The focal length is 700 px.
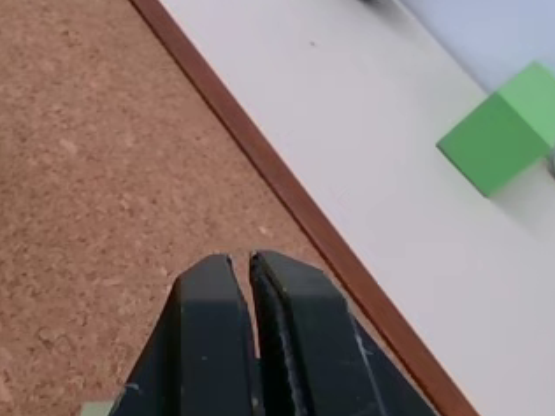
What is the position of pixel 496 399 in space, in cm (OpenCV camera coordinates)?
(8.5, 7.5, 28.4)

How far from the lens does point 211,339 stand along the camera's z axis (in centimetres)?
7.1

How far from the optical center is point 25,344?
0.14 m

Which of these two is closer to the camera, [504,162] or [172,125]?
[172,125]

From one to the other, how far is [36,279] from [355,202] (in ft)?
0.60

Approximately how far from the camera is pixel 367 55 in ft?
1.52

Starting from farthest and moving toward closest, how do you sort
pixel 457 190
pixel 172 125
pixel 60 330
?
pixel 457 190 → pixel 172 125 → pixel 60 330

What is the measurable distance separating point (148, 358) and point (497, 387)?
246mm

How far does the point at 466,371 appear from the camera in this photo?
28.3cm

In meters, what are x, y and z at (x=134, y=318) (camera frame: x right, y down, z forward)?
(-0.036, 0.028, 0.172)

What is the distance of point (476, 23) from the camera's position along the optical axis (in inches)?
23.10

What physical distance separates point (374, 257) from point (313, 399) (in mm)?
232

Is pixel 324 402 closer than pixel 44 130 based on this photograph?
Yes

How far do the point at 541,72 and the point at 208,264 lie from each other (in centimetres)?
50.1

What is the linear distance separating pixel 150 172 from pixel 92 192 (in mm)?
28

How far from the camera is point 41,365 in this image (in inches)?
5.67

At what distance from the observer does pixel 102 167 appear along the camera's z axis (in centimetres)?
20.2

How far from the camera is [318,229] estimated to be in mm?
260

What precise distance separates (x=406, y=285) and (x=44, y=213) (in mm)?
170

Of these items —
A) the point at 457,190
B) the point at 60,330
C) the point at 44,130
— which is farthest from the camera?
the point at 457,190

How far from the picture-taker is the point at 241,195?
0.24 metres

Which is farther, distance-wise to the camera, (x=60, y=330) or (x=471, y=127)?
(x=471, y=127)

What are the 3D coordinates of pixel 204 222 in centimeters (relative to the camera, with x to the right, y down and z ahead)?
(-2.3, 0.5, 21.8)
